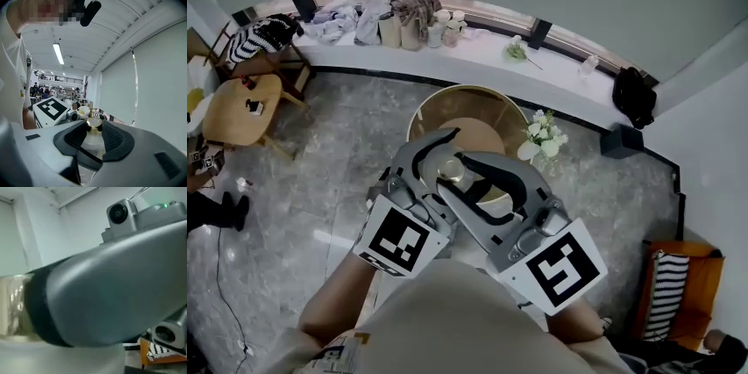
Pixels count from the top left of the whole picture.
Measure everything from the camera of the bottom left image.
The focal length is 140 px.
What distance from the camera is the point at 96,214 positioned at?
96.31 inches

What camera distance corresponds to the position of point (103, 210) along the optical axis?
2.433 metres

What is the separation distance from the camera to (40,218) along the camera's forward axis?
1.821 meters

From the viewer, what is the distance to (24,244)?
5.290ft

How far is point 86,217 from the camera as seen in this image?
2472 millimetres

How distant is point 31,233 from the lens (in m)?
1.599

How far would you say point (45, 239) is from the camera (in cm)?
177.8

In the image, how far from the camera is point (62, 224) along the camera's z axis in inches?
94.71

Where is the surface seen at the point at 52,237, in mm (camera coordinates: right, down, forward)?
(-566, -648, 1966)

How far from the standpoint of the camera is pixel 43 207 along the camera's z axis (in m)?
1.978
